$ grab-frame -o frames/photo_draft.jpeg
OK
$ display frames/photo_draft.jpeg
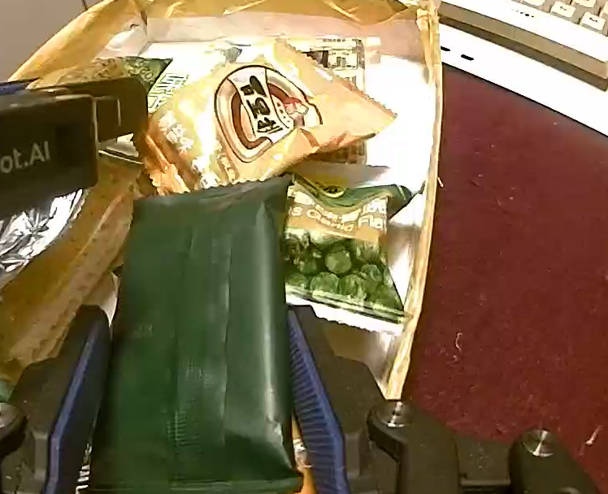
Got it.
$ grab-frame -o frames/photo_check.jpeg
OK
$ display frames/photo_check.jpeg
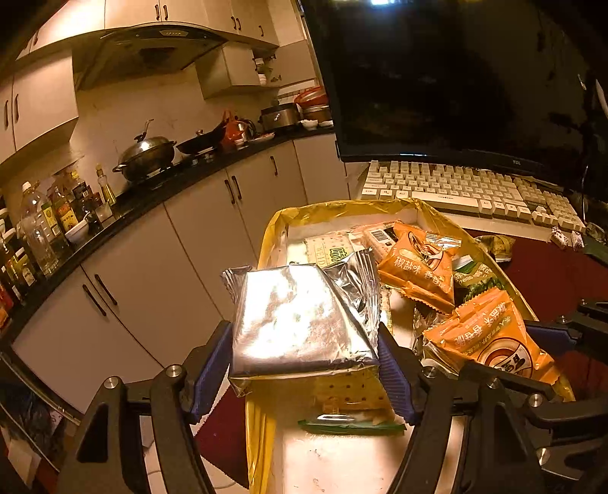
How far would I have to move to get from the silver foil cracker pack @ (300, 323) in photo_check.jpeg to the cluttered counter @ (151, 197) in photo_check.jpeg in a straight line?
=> It's about 836 mm.
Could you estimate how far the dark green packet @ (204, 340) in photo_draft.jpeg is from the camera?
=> Approximately 114 mm.
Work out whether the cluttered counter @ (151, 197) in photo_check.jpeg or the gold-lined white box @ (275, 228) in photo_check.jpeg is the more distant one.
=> The cluttered counter.
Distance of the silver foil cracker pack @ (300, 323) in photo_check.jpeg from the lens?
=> The silver foil cracker pack @ (300, 323) in photo_check.jpeg sits about 103 mm away.
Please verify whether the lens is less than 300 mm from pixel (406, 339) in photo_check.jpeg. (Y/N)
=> Y
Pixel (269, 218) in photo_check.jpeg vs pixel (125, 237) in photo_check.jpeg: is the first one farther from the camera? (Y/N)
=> Y
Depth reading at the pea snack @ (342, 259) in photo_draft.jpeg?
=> 138 mm.
